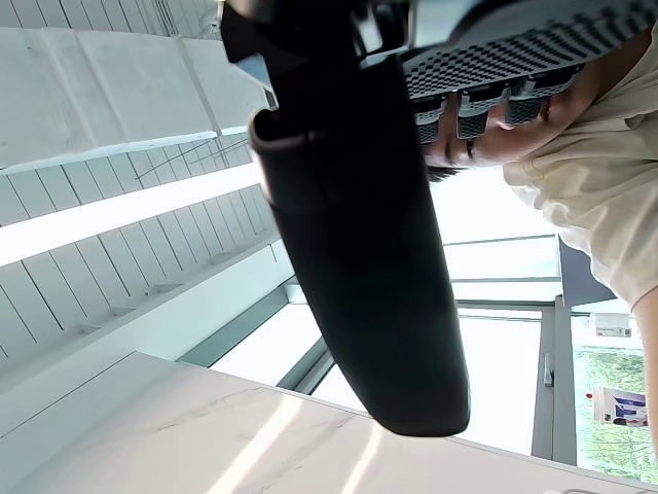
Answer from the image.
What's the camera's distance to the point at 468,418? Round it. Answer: approximately 7 centimetres
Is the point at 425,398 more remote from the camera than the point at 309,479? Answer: nope
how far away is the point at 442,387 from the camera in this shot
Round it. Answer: approximately 6 centimetres
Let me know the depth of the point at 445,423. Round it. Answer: approximately 6 centimetres
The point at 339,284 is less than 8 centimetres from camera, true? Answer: yep
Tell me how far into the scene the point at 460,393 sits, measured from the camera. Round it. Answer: approximately 6 centimetres
